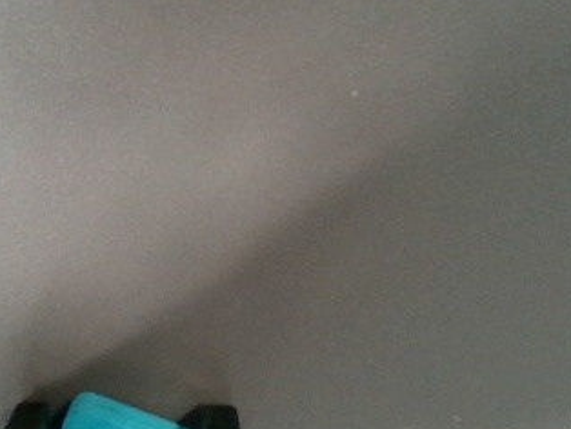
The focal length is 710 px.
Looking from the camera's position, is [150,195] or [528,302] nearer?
[150,195]

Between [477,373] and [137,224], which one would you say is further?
[477,373]

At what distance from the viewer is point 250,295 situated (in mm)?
152

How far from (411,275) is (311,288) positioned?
22mm

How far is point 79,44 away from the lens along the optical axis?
0.132 meters

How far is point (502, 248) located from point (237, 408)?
67mm

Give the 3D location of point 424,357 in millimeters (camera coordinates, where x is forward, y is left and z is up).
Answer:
(163, -30, -31)

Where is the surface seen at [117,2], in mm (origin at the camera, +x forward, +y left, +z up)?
(131, 32, 41)

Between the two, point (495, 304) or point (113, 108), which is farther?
point (495, 304)

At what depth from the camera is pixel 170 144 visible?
140mm

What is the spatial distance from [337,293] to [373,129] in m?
0.036

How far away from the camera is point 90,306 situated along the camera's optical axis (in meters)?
0.146

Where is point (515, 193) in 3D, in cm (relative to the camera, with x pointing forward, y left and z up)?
(15.6, -4.7, 0.5)

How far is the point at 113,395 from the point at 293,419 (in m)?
0.041

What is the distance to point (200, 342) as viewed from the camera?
0.153 metres

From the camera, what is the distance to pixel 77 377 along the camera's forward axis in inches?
5.92

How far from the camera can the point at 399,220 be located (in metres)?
0.153

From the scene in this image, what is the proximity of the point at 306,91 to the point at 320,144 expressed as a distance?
0.011 m

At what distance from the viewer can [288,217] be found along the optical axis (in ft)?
0.488

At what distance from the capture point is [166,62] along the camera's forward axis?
0.136m
